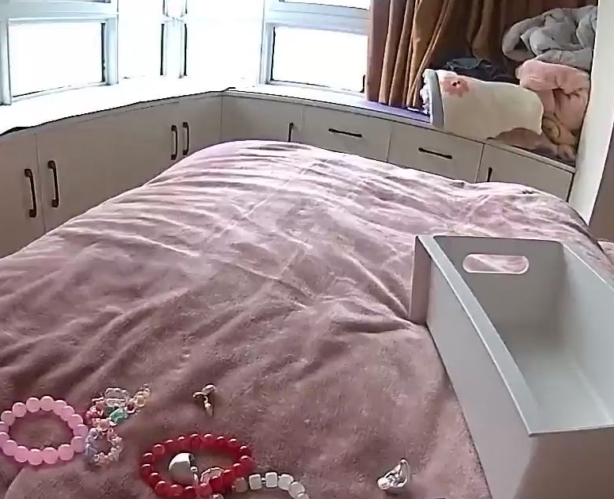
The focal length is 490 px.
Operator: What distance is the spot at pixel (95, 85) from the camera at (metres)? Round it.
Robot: Around 2.13 metres.
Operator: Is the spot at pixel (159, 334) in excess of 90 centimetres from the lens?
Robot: No
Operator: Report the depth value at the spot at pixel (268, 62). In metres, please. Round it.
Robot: It's about 2.52 metres away.
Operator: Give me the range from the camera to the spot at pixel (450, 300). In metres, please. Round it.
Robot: Approximately 0.42 metres.
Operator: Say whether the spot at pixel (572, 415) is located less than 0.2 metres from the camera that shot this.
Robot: No
